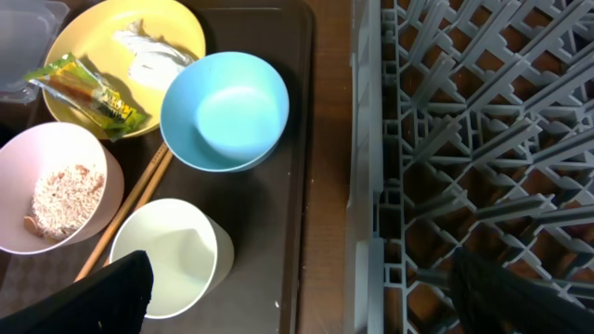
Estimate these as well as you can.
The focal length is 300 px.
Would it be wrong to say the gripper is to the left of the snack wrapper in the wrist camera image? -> Yes
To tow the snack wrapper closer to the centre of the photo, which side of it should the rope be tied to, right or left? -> Right
